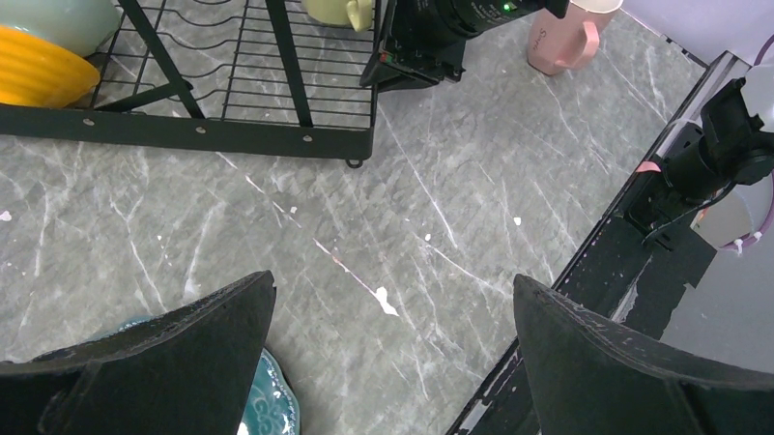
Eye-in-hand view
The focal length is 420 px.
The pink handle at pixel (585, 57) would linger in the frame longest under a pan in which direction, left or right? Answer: right
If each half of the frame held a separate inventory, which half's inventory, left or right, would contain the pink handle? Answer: right
